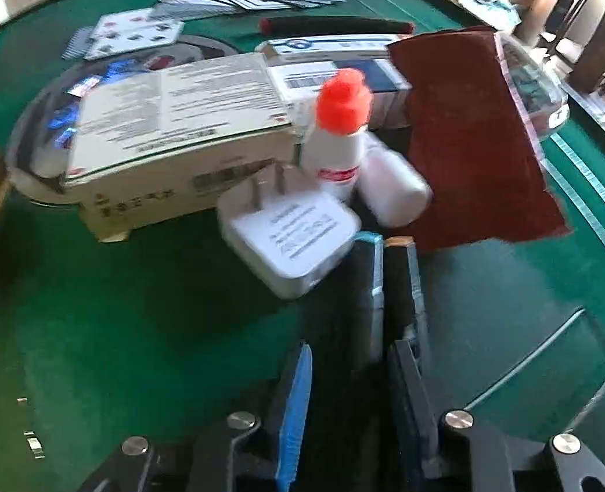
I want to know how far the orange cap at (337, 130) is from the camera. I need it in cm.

13.4

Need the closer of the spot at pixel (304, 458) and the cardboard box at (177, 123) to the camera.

spot at pixel (304, 458)

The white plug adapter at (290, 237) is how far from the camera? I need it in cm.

14.4

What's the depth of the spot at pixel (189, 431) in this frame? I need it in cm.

12.4

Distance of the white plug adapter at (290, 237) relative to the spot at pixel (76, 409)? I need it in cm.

12.3

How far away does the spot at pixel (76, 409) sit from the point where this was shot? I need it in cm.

12.3

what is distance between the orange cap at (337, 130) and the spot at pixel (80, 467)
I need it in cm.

17.8

